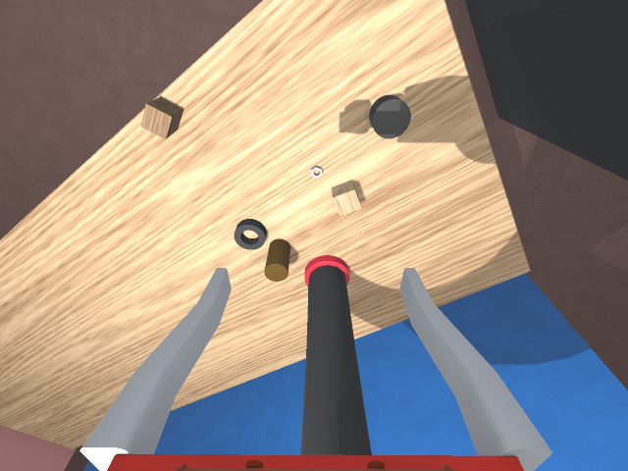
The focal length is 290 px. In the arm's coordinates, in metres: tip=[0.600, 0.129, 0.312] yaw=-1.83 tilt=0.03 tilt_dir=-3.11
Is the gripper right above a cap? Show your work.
Cap: pixel (390, 117)
Where the gripper would land: (313, 125)
Offset right in the image ≈ 0.103 m
Offset up in the image ≈ 0.018 m
Image right, in the arm's axes = (cos(yaw), sin(yaw)) = (cos(-1.83), sin(-1.83)) = (-0.256, -0.967)
Image up, in the arm's axes = (-sin(yaw), cos(yaw)) = (0.967, -0.256)
Move = offset right * image right + offset up * image up = 0.103 * (-0.256, -0.967) + 0.018 * (0.967, -0.256) = (-0.009, -0.104) m
New position = tip + move = (0.600, 0.129) + (-0.009, -0.104) = (0.591, 0.025) m
Length of the move = sqrt((-0.009)^2 + (-0.104)^2) = 0.104 m
Lined up (within 0.02 m)? 0.104 >= 0.02, so no
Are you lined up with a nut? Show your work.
Nut: pixel (316, 168)
Where the gripper would land: (313, 125)
Offset right in the image ≈ 0.004 m
Offset up in the image ≈ -0.063 m
Image right, in the arm's axes = (cos(yaw), sin(yaw)) = (cos(-1.83), sin(-1.83)) = (-0.256, -0.967)
Image up, in the arm's axes = (-sin(yaw), cos(yaw)) = (0.967, -0.256)
Move = offset right * image right + offset up * image up = 0.004 * (-0.256, -0.967) + (-0.063) * (0.967, -0.256) = (-0.062, 0.012) m
New position = tip + move = (0.600, 0.129) + (-0.062, 0.012) = (0.538, 0.141) m
Length of the move = sqrt((-0.062)^2 + 0.012^2) = 0.063 m
Lined up (within 0.02 m)? 0.063 >= 0.02, so no
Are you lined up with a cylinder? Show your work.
Cylinder: pixel (278, 260)
Where the gripper would land: (313, 125)
Offset right in the image ≈ -0.059 m
Offset up in the image ≈ -0.205 m
Image right, in the arm's axes = (cos(yaw), sin(yaw)) = (cos(-1.83), sin(-1.83)) = (-0.256, -0.967)
Image up, in the arm's axes = (-sin(yaw), cos(yaw)) = (0.967, -0.256)
Move = offset right * image right + offset up * image up = -0.059 * (-0.256, -0.967) + (-0.205) * (0.967, -0.256) = (-0.183, 0.110) m
New position = tip + move = (0.600, 0.129) + (-0.183, 0.110) = (0.417, 0.239) m
Length of the move = sqrt((-0.183)^2 + 0.110^2) = 0.214 m
Lined up (within 0.02 m)? 0.214 >= 0.02, so no
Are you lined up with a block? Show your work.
Block: pixel (345, 197)
Where the gripper would land: (313, 125)
Offset right in the image ≈ 0.050 m
Offset up in the image ≈ -0.099 m
Image right, in the arm's axes = (cos(yaw), sin(yaw)) = (cos(-1.83), sin(-1.83)) = (-0.256, -0.967)
Image up, in the arm's axes = (-sin(yaw), cos(yaw)) = (0.967, -0.256)
Move = offset right * image right + offset up * image up = 0.050 * (-0.256, -0.967) + (-0.099) * (0.967, -0.256) = (-0.109, -0.023) m
New position = tip + move = (0.600, 0.129) + (-0.109, -0.023) = (0.491, 0.106) m
Length of the move = sqrt((-0.109)^2 + (-0.023)^2) = 0.111 m
Lined up (within 0.02 m)? 0.111 >= 0.02, so no
